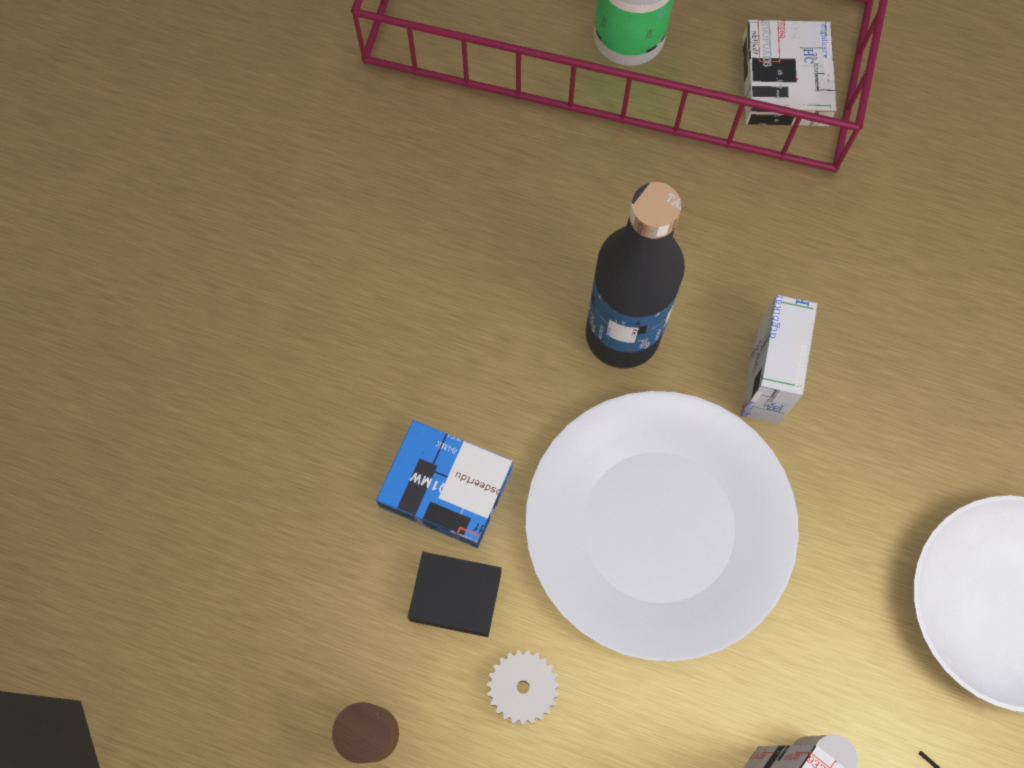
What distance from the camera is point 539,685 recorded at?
840 millimetres

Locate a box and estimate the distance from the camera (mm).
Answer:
(779, 359), 848 mm

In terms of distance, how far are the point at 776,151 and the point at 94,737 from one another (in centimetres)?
69.7

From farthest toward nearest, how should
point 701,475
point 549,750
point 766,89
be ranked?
point 766,89, point 701,475, point 549,750

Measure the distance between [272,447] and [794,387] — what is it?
39.5 centimetres

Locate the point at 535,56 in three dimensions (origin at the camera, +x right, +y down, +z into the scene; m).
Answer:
(0.019, -0.258, 0.933)

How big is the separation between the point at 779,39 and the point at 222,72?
47.2 cm

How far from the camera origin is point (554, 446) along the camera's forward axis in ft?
2.918

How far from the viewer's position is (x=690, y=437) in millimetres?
905

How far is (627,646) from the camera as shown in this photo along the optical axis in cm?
84.7

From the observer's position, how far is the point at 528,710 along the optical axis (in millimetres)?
835

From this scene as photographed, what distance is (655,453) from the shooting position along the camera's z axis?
0.907 m

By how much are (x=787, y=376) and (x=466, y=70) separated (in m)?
0.372

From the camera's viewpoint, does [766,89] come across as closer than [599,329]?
No

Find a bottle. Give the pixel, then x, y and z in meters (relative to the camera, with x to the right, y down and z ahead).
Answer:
[636, 280], at (0.082, -0.068, 0.781)

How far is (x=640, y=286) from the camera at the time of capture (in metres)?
0.785

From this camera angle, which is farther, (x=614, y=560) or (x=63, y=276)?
(x=63, y=276)

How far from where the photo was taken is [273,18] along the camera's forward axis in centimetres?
102.7

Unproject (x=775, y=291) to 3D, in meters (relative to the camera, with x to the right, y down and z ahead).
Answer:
(0.212, -0.074, 0.951)
